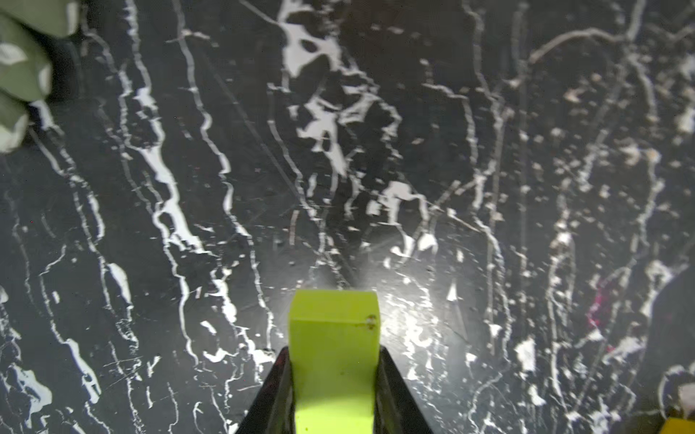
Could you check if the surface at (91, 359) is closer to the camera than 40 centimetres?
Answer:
Yep
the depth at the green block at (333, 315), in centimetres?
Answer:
7.1 centimetres
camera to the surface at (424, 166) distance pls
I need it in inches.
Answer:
4.9 inches
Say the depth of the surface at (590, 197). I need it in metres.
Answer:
0.121 metres
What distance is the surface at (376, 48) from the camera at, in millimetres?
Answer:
116 millimetres
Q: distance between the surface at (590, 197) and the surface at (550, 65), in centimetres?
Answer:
6.3 centimetres
